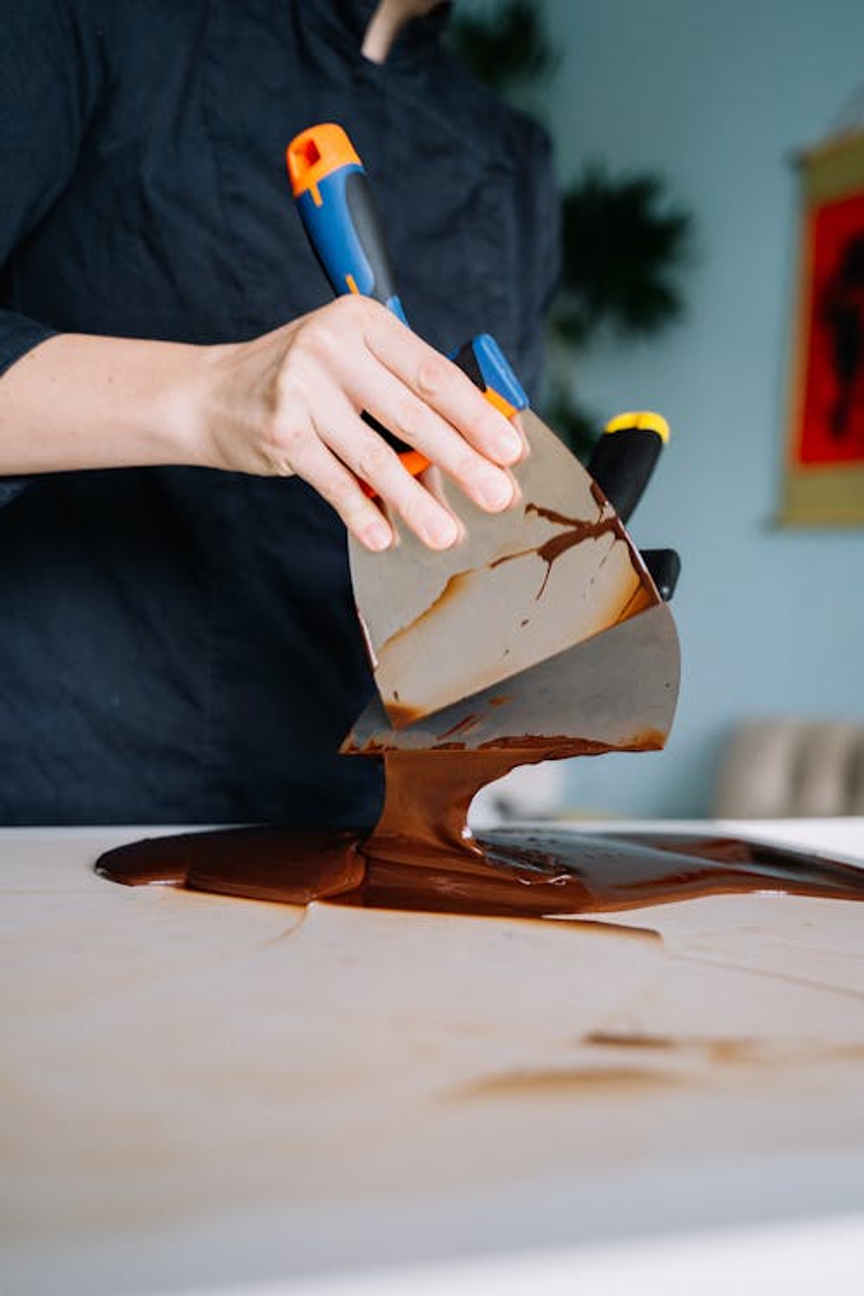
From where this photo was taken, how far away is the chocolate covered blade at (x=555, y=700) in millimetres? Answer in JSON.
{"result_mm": 884}
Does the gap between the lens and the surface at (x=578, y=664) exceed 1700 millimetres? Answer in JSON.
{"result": false}
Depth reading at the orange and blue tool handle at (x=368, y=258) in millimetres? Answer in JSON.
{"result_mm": 888}
